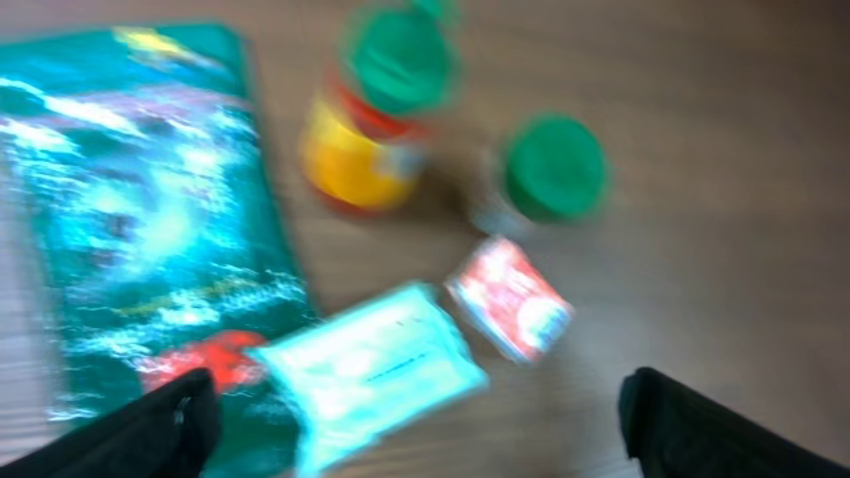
The gripper's remaining advance to be level with the packet at x=514, y=307 is 17.5 centimeters.
The bottle at x=391, y=81 lies roughly 11.4 centimeters from the fingertips.
The pale tissue pack at x=379, y=365 sits 17.7 centimeters from the gripper's fingertips.
With respect to the gripper tips, the lateral displacement of the packet at x=514, y=307 is 6.1 centimeters to the right.
